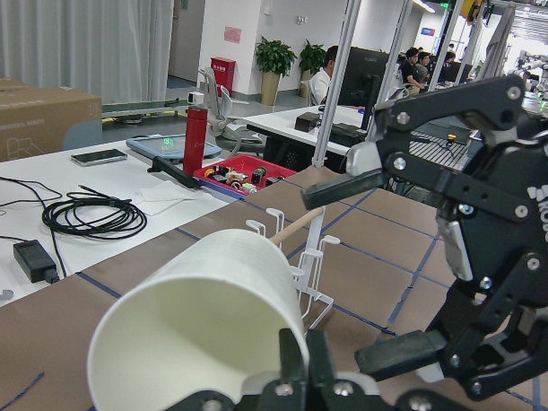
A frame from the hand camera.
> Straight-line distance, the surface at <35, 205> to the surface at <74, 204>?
Estimated: 3.6 inches.
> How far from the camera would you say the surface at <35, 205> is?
Roughly 40.6 inches.
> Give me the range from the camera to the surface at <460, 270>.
About 7.7 inches from the camera.
